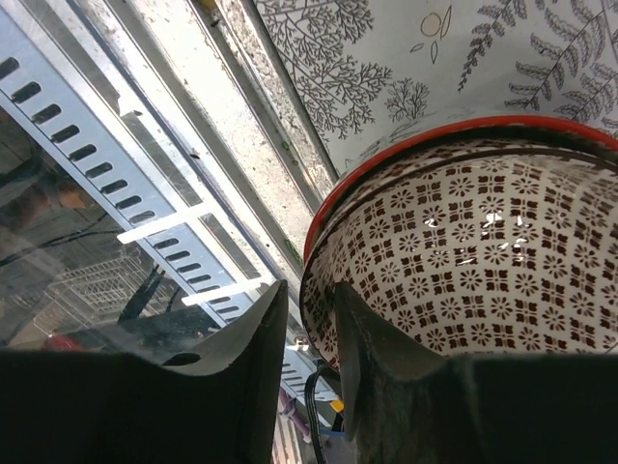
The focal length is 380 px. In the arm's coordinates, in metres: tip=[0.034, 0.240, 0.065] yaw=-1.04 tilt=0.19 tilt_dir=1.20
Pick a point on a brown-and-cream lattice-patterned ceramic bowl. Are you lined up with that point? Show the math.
Brown-and-cream lattice-patterned ceramic bowl: pixel (479, 242)
Spot straight below the gripper: (310, 283)
Error right in the image: about 0.069 m
Error up in the image: about 0.003 m
Image right, in the arm's axes = (cos(yaw), sin(yaw)) = (cos(-1.04), sin(-1.04)) = (0.506, -0.862)
Image up, in the arm's axes = (-sin(yaw), cos(yaw)) = (0.862, 0.506)
Move = error right * image right + error up * image up = 0.069 * (0.506, -0.862) + 0.003 * (0.862, 0.506) = (0.037, -0.058) m
Goal = tip + move = (0.034, 0.240) + (0.037, -0.058) = (0.071, 0.182) m
Distance to move = sqrt(0.037^2 + (-0.058)^2) = 0.069 m
Lined up (within 0.02 m)? 0.069 >= 0.02, so no
